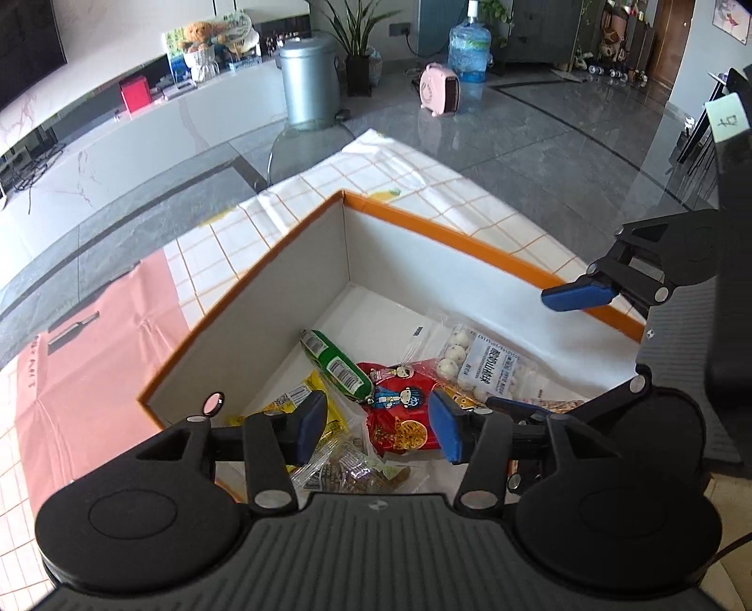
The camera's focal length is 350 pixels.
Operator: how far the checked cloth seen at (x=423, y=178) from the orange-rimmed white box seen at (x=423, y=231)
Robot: 9.9 inches
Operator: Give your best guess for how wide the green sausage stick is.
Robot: 1.1 inches
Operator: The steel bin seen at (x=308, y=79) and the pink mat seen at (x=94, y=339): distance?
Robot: 53.2 inches
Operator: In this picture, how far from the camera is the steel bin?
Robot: 47.5 inches
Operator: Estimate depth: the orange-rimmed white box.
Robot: 9.7 inches
